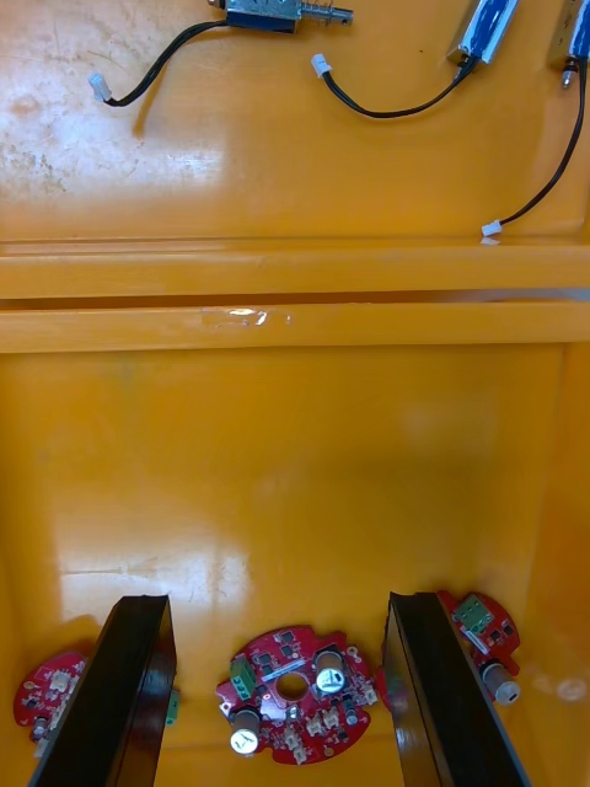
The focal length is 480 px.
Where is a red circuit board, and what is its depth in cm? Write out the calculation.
Position in the image: (271, 657)
Endpoints: (261, 725), (356, 649)
Size in pixels = sqrt((356 - 261)^2 + (725 - 649)^2) = 122 px
Physical size ≈ 7.6 cm
Distance from the camera = focal length * physical size / size in pixels = 480 * 7.6 / 122 = 29.9 cm
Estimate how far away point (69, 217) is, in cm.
21.8
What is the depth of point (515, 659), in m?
0.30
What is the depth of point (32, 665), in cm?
28.1
